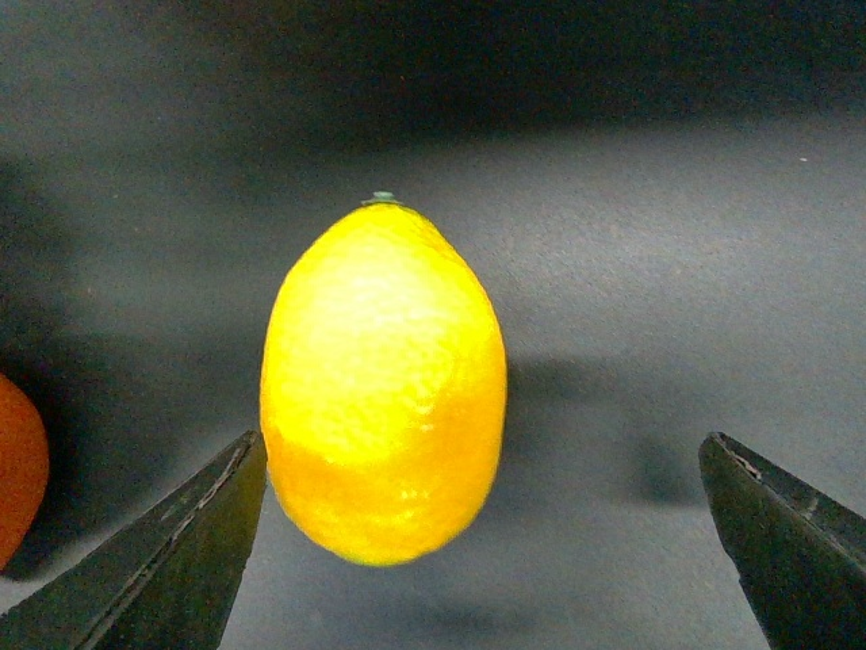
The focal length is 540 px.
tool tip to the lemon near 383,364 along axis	0.9 cm.
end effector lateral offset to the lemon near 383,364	Left by 1.7 cm.
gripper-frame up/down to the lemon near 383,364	Up by 1.4 cm.
